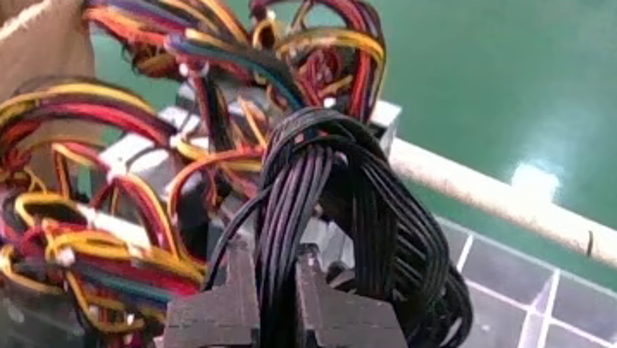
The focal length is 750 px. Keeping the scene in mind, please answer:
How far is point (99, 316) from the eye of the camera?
29.6 centimetres

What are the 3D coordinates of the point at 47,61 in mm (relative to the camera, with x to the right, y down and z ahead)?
(-178, -77, 507)

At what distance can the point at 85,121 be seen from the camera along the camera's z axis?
18.09 inches

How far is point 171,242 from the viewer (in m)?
0.337

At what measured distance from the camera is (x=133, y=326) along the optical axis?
30.3 centimetres

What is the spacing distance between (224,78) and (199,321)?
35.9cm

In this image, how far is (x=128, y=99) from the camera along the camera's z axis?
0.437m

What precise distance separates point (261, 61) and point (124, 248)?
16.1 centimetres

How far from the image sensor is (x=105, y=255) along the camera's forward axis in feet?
0.894

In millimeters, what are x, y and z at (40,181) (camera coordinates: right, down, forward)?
(-176, 5, 478)

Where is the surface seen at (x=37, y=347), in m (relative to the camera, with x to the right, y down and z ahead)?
(-0.134, 0.085, 0.353)

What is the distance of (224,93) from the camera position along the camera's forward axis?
470mm

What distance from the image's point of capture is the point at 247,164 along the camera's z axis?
390 mm

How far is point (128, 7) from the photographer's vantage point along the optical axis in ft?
1.731
